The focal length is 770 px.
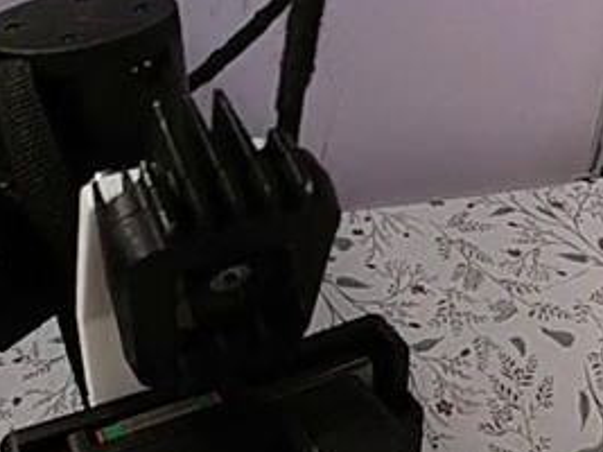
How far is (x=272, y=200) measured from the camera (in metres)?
0.110

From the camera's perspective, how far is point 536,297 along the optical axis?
2.208 feet

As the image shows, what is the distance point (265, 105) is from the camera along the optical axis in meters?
0.756

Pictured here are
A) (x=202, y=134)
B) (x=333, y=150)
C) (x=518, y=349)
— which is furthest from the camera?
(x=333, y=150)

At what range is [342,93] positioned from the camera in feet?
2.541

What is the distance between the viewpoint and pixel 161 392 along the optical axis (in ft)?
0.561

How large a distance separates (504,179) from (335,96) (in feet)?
0.823

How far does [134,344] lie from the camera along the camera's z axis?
12.6 cm

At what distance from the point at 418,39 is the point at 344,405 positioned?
64.4cm

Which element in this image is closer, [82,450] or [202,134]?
[202,134]

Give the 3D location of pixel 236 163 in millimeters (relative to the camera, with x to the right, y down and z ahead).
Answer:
(-10, -9, 113)

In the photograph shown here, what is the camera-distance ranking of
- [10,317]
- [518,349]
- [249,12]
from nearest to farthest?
[10,317]
[518,349]
[249,12]

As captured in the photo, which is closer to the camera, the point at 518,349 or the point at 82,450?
the point at 82,450

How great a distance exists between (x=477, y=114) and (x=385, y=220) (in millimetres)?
173

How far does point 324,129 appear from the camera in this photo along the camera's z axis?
793 millimetres

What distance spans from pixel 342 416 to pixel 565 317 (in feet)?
1.763

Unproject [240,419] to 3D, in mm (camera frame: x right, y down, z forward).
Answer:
(-13, 42, 164)

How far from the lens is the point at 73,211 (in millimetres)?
204

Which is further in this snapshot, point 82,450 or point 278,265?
point 82,450

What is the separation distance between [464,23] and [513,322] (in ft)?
1.031

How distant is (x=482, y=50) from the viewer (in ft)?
2.566

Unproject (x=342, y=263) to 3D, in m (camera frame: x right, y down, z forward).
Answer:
(0.037, 0.034, 0.707)

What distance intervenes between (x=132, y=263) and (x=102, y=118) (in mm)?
98
